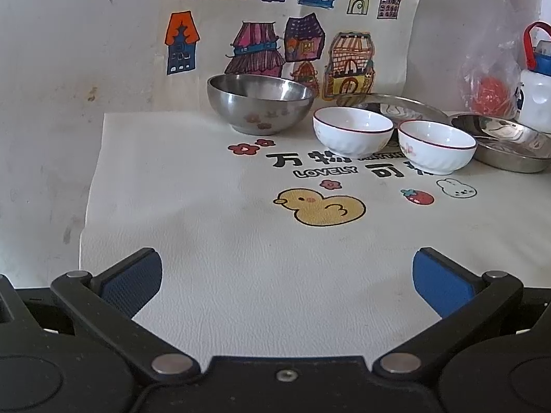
With the camera unmoved, the horizontal direction the red handle must move in to be centred is left.
Looking at the image, the white bowls @ (x=436, y=151) is positioned relative to the red handle in this vertical direction: down.
In this picture, the steel bowl @ (x=260, y=102) is positioned, with respect to the white bowls @ (x=436, y=151), to the left.
the red handle is the destination; in depth from the camera, the white bowls @ (x=436, y=151) goes farther
